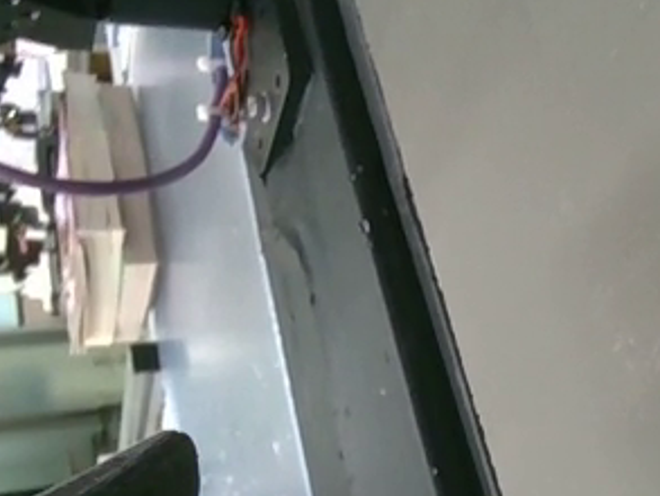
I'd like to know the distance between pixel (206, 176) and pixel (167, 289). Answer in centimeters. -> 20.0 centimeters.
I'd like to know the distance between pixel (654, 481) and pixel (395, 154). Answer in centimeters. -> 17.8 centimeters.
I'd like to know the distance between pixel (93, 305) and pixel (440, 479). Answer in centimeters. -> 58.5 centimeters.
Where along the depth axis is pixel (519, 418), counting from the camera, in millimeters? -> 216 millimeters.
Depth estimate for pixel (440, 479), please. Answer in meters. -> 0.263 meters.
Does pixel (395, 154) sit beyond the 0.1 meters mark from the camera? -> Yes.
